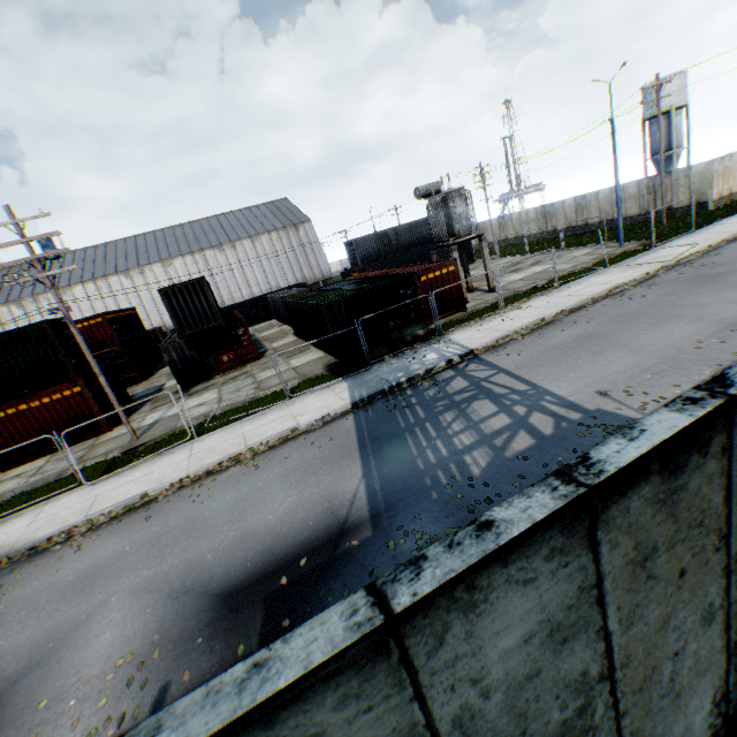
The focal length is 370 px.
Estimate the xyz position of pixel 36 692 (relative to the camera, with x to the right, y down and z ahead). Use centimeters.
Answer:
(-543, 530, 602)

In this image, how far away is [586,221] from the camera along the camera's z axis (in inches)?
1430

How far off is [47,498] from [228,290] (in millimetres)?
46162

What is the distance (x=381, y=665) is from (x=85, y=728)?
6.67 metres

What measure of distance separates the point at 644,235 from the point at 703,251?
26.9ft

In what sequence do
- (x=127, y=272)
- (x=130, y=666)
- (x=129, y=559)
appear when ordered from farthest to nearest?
(x=127, y=272), (x=129, y=559), (x=130, y=666)

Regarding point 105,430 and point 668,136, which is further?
point 668,136

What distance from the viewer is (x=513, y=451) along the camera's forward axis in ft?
27.1

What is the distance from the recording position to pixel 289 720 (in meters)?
1.48

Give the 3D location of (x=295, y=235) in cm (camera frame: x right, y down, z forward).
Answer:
(-1162, -2114, 5856)

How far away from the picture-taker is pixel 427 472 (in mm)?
8438

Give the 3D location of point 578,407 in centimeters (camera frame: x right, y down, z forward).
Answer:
(521, 96, 914)

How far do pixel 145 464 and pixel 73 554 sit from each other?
4003mm

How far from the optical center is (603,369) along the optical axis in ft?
34.6

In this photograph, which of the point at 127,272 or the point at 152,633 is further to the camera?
the point at 127,272

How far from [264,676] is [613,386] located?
10.6 meters

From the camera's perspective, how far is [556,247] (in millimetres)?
33375

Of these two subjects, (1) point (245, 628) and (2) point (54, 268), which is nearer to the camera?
(1) point (245, 628)

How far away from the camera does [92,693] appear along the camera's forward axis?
18.7 ft

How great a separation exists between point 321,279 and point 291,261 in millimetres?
5336

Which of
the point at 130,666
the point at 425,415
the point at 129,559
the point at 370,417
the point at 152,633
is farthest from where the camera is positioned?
the point at 370,417

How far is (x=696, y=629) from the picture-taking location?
106 inches
